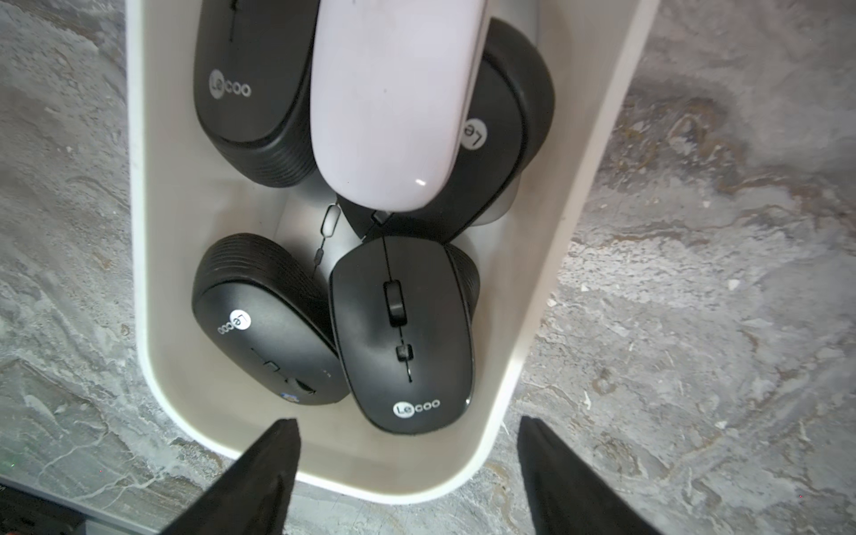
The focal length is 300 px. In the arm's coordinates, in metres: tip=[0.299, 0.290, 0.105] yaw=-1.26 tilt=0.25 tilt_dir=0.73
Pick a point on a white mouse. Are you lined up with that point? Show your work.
White mouse: pixel (389, 92)
Going straight down, the gripper lands at: (420, 376)
Offset right in the image ≈ -0.009 m
Offset up in the image ≈ 0.096 m
Image right, in the arm's axes = (cos(yaw), sin(yaw)) = (cos(-1.26), sin(-1.26)) = (0.306, -0.952)
Image up, in the arm's axes = (-sin(yaw), cos(yaw)) = (0.952, 0.306)
Move = offset right * image right + offset up * image up = -0.009 * (0.306, -0.952) + 0.096 * (0.952, 0.306) = (0.089, 0.038) m
New position = tip + move = (0.299, 0.290) + (0.089, 0.038) = (0.388, 0.328) m
Distance to move = sqrt(0.089^2 + 0.038^2) = 0.097 m
Lined up (within 0.02 m)? 0.097 >= 0.02, so no
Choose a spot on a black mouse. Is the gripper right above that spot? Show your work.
Black mouse: pixel (509, 107)
Going straight down, the gripper lands at: (420, 376)
Offset right in the image ≈ 0.030 m
Offset up in the image ≈ 0.096 m
Image right, in the arm's axes = (cos(yaw), sin(yaw)) = (cos(-1.26), sin(-1.26)) = (0.306, -0.952)
Image up, in the arm's axes = (-sin(yaw), cos(yaw)) = (0.952, 0.306)
Move = offset right * image right + offset up * image up = 0.030 * (0.306, -0.952) + 0.096 * (0.952, 0.306) = (0.101, 0.001) m
New position = tip + move = (0.299, 0.290) + (0.101, 0.001) = (0.400, 0.291) m
Distance to move = sqrt(0.101^2 + 0.001^2) = 0.101 m
Lined up (within 0.02 m)? 0.101 >= 0.02, so no
